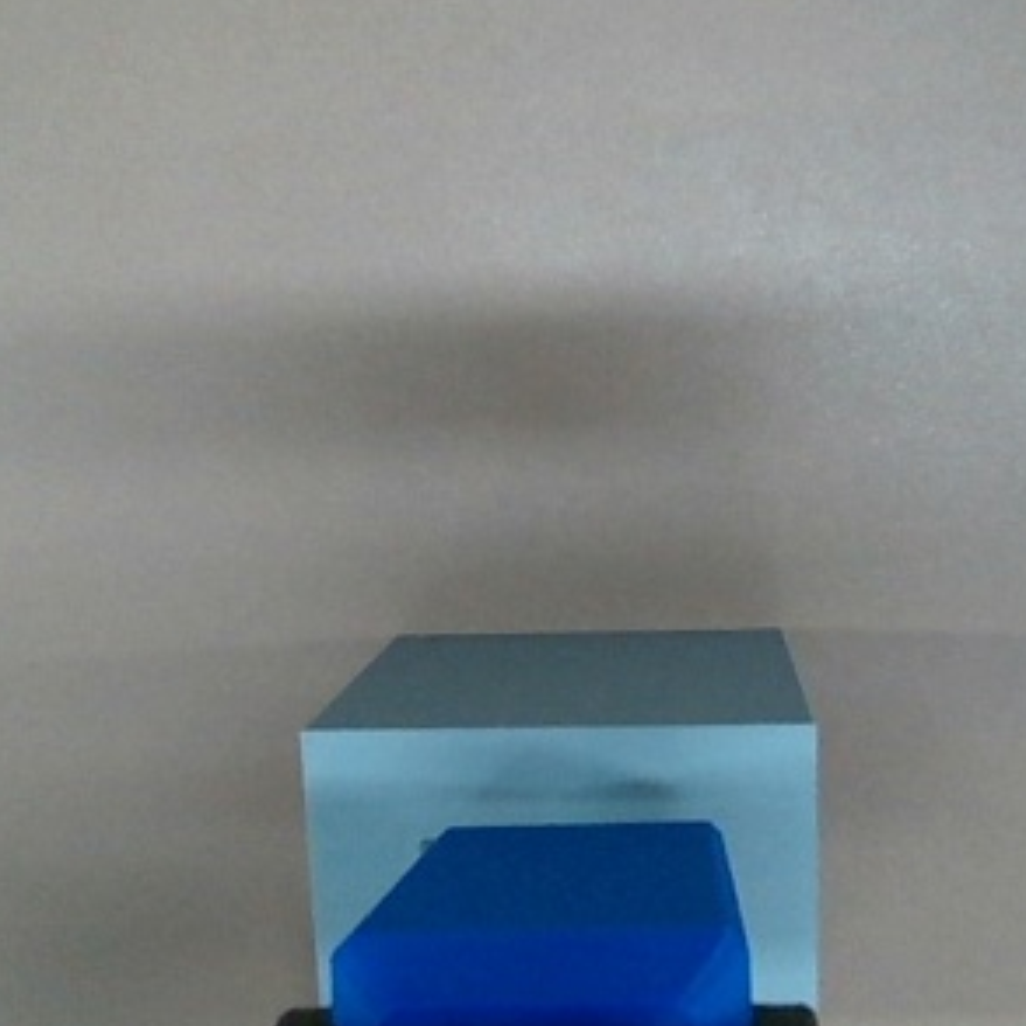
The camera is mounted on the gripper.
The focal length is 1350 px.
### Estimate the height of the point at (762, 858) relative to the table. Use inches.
~3.2 in.

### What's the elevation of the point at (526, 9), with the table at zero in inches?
~0.0 in.

